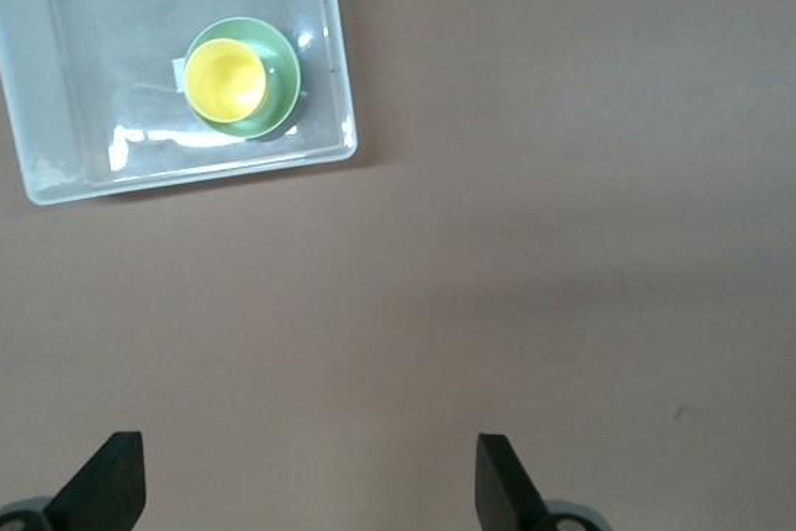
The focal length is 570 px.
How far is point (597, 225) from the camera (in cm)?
62.5
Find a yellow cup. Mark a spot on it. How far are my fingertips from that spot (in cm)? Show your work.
Where the fingertips would meet: at (310, 467), depth ~ 16.4 cm
Yellow cup: at (226, 76), depth ~ 53.9 cm
Ahead = object depth - fingertip depth = 53.9 - 16.4 = 37.5 cm
Right of the fingertips ~ -10.4 cm
Down from the fingertips ~ -23.2 cm
Straight-line distance = sqrt(ahead**2 + right**2 + down**2) = sqrt(37.5**2 + (-10.4)**2 + (-23.2)**2) = 45.3 cm
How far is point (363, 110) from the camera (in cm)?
61.5
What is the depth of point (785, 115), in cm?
60.2
